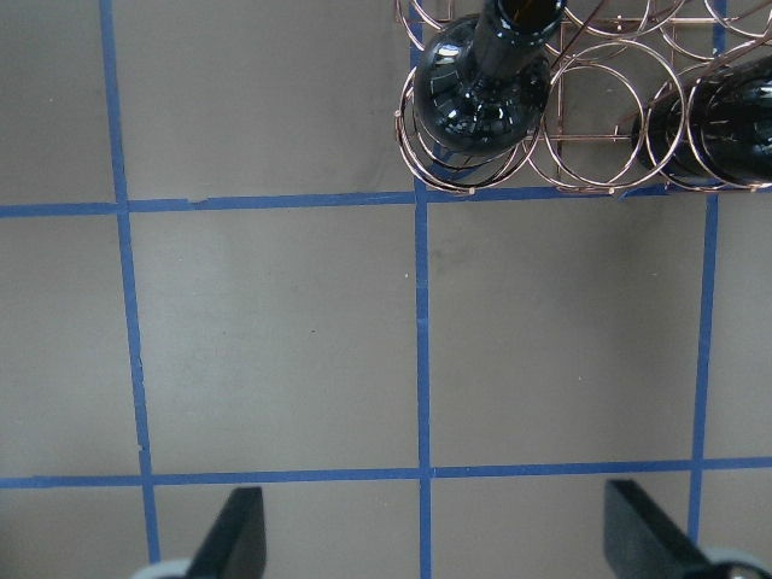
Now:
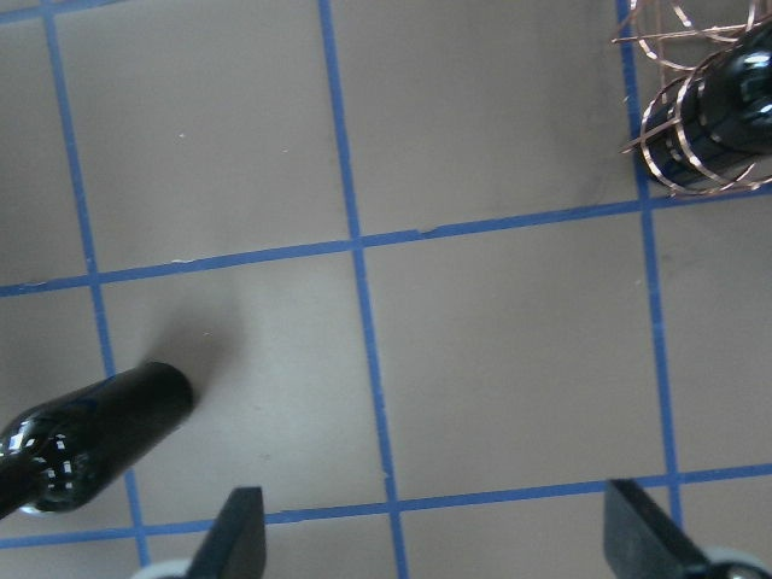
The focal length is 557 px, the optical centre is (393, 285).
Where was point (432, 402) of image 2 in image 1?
[192, 378]
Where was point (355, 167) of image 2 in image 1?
[124, 124]
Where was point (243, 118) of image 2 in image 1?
[5, 57]
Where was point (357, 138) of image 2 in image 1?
[128, 93]
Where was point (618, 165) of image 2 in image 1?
[396, 153]
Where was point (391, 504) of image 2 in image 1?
[145, 477]
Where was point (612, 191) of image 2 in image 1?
[388, 180]
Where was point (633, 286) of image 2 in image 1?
[402, 279]
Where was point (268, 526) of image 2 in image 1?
[15, 490]
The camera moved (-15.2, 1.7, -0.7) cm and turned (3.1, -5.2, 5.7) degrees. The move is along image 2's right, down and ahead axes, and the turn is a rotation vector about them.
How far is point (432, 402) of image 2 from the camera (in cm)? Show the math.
Same point in image 1: (192, 378)
Lens distortion: small
With the camera's turn undone = (192, 378) rotated by (-3.1, 5.2, -5.7) degrees = (257, 423)
Shift in x = 257 − 432 = -175 px
Pixels from centre = 257 − 393 = -136 px
Depth = (focal length × move right − pixels from centre × move ahead) ÷ shift = (557 × (-15.2) − (-136) × (-0.7)) ÷ (-175) = (-8466.4 − 95.2) ÷ (-175) = -8561.6 ÷ (-175) = 48.9 cm
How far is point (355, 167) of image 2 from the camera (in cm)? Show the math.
Same point in image 1: (124, 124)
Lens distortion: small
With the camera's turn undone = (124, 124) rotated by (-3.1, 5.2, -5.7) degrees = (174, 185)
Shift in x = 174 − 355 = -181 px
Pixels from centre = 174 − 393 = -219 px
Depth = (focal length × move right − pixels from centre × move ahead) ÷ shift = (557 × (-15.2) − (-219) × (-0.7)) ÷ (-181) = (-8466.4 − 153.3) ÷ (-181) = -8619.7 ÷ (-181) = 47.6 cm
